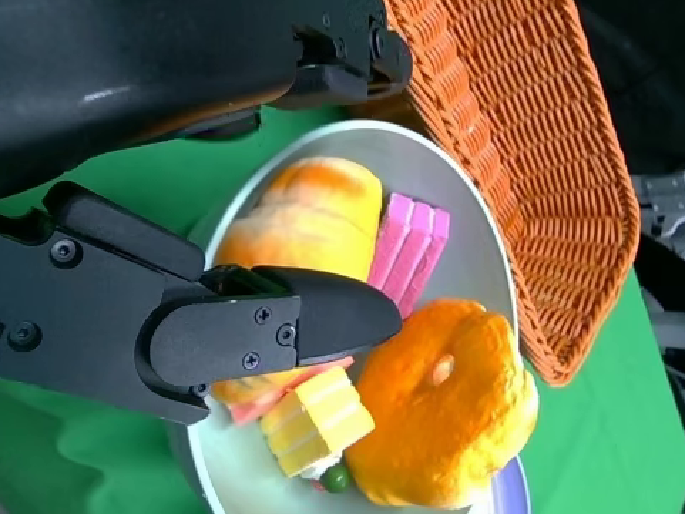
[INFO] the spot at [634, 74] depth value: 887 mm.
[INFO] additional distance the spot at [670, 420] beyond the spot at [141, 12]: 608 mm.
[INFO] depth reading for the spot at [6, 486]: 236 mm.
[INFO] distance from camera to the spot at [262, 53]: 95 mm.
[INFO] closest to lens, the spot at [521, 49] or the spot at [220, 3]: The spot at [220, 3].
